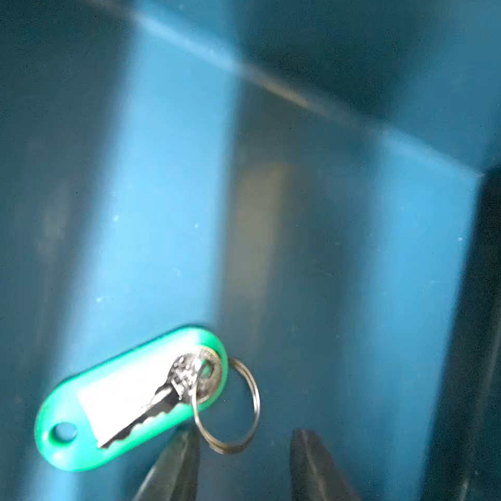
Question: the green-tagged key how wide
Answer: My estimate is 21 millimetres.

